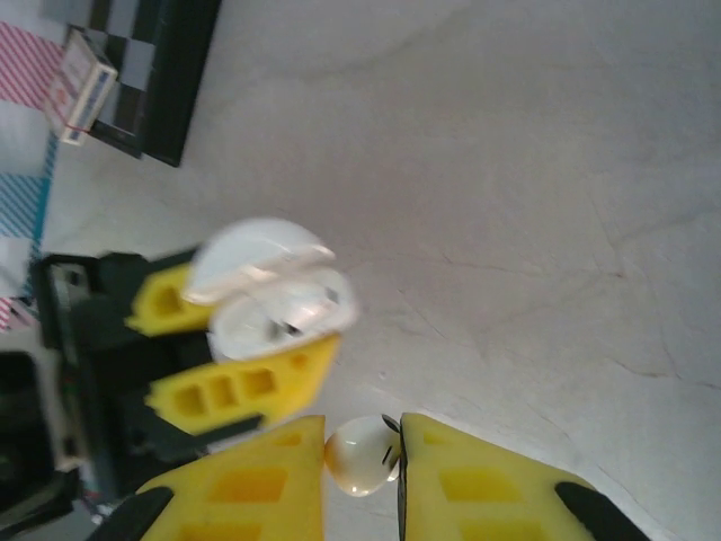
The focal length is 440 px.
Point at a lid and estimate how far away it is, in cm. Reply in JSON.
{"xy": [254, 253], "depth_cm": 13.0}
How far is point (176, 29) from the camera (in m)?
0.379
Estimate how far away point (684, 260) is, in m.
0.223
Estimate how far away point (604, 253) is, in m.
0.242
